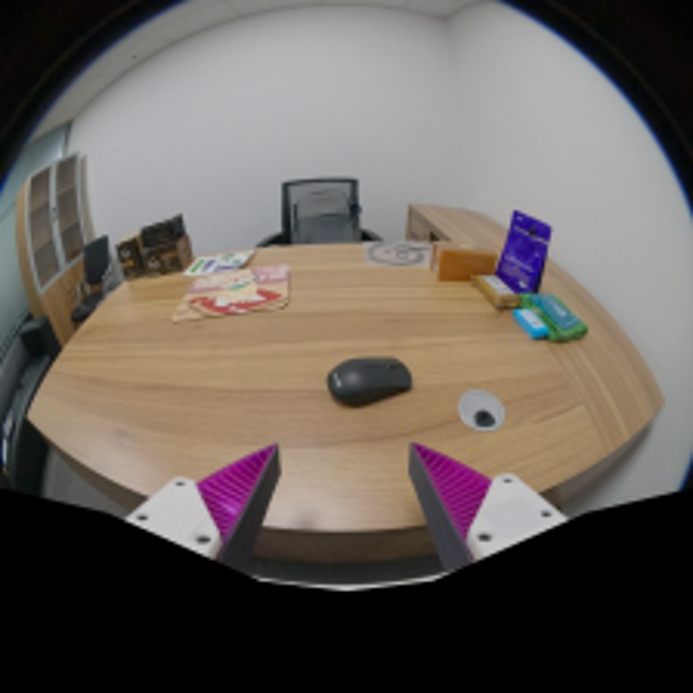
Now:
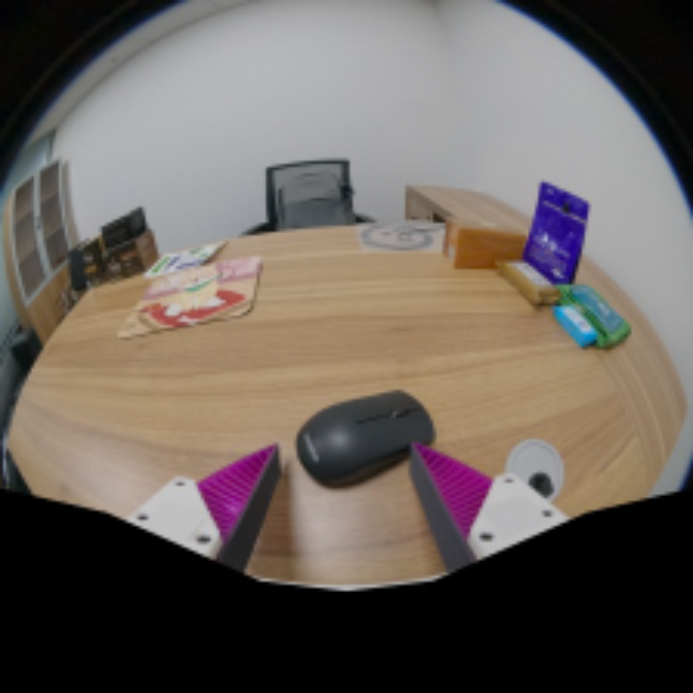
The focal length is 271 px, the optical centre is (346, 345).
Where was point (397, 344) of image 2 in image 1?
[390, 330]
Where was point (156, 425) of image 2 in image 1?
[221, 376]
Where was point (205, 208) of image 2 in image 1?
[222, 216]
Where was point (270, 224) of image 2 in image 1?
[286, 235]
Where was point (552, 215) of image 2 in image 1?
[520, 237]
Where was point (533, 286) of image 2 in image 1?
[497, 294]
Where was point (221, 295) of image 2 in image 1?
[261, 293]
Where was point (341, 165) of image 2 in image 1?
[351, 184]
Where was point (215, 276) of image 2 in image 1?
[252, 279]
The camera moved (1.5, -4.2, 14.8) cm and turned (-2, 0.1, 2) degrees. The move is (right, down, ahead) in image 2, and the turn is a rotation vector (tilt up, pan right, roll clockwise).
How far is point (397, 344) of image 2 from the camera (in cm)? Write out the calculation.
In image 1: (390, 330)
Lens distortion: small
With the camera's turn undone = (390, 330) rotated by (2, -0.1, -2) degrees = (389, 319)
Shift in y = 319 − 344 = -25 px
Pixels from centre = 319 − 345 = -26 px
Depth = (focal length × move down − pixels from centre × move ahead) ÷ shift = (271 × (-4.2) − (-26) × 14.8) ÷ (-25) = (-1138.2 − (-384.8)) ÷ (-25) = -753.4 ÷ (-25) = 30.1 cm
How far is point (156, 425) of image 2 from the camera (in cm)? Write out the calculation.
In image 1: (221, 376)
Lens distortion: too large to triangulate
Estimated depth ≈ 21.6 cm
